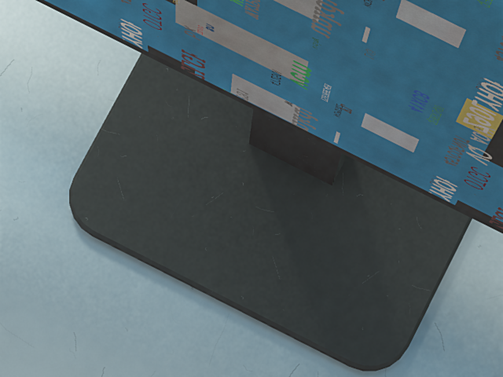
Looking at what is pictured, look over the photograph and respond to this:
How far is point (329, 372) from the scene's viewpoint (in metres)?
1.304

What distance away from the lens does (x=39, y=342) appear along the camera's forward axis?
1.302m

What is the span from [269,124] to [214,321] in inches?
5.02

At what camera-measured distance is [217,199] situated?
1.315m

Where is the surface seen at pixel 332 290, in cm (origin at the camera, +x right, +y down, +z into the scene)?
(4.7, 5.9, 130.5)

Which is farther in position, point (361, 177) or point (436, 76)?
point (361, 177)

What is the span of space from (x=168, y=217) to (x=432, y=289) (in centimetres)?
16.0

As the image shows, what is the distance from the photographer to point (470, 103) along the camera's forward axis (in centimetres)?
101.9

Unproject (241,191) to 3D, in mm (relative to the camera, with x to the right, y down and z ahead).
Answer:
(-6, 2, 1317)

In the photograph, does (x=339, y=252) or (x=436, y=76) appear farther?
(x=339, y=252)

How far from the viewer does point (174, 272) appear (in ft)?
4.281

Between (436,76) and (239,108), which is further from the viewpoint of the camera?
(239,108)

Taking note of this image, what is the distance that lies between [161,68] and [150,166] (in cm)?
6.1

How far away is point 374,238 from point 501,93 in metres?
0.337

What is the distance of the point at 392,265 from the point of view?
4.297 feet

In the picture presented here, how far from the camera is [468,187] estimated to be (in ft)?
3.759

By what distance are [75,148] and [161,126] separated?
0.053 meters

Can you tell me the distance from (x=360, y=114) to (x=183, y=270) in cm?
22.5

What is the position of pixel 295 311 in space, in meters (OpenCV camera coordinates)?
(0.025, 0.072, 1.301)

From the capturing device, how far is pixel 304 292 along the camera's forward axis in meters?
1.304

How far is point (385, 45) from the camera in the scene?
1002mm
